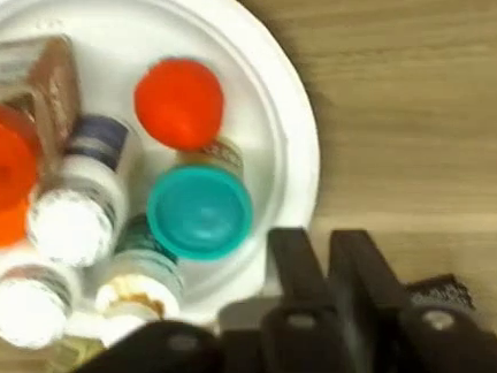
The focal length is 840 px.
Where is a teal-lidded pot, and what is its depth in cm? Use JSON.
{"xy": [197, 196], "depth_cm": 40.0}
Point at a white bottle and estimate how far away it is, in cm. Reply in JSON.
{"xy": [33, 294], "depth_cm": 40.1}
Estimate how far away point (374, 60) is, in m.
0.417
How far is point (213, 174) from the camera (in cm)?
39.3
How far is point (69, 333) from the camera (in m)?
0.484
